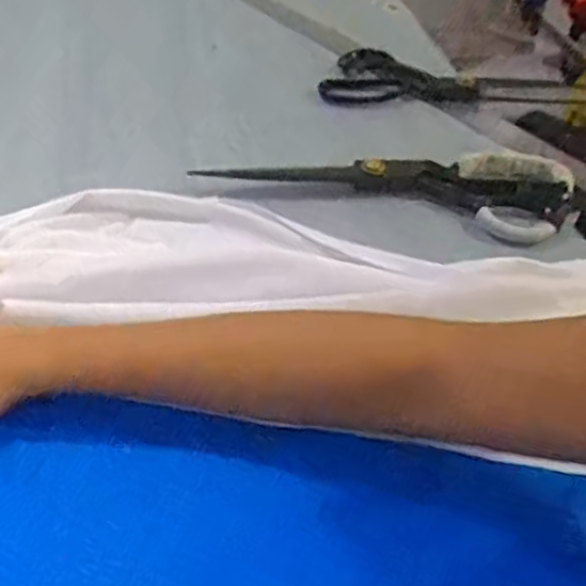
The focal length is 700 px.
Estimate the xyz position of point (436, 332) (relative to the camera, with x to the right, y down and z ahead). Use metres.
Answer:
(0.072, 0.020, 0.354)

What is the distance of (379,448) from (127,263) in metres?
0.237

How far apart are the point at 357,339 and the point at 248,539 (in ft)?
0.401

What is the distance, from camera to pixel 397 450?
38.2 cm

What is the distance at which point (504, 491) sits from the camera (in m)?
0.365

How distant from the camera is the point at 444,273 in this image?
46.3 centimetres

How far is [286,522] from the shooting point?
1.244 ft

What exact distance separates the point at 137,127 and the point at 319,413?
0.401 metres

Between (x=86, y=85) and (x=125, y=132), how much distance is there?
0.065m

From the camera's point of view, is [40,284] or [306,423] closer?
[306,423]

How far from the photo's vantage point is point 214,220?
538mm

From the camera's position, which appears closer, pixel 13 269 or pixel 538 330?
pixel 538 330

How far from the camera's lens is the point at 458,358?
0.355 metres

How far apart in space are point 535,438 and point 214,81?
0.456 m

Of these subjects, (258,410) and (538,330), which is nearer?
(538,330)

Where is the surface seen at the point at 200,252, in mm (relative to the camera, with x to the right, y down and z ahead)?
(-67, -29, 510)

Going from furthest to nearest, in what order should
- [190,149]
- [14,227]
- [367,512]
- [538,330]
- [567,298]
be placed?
[190,149] > [14,227] > [567,298] > [367,512] > [538,330]

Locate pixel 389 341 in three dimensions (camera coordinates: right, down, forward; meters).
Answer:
(0.049, 0.025, 0.363)

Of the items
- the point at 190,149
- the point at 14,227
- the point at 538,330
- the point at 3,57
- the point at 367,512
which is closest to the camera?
the point at 538,330

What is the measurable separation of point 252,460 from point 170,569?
0.232 ft

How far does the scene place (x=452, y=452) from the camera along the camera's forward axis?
0.377 meters

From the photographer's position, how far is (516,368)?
347 millimetres

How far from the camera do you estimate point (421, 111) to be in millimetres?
615
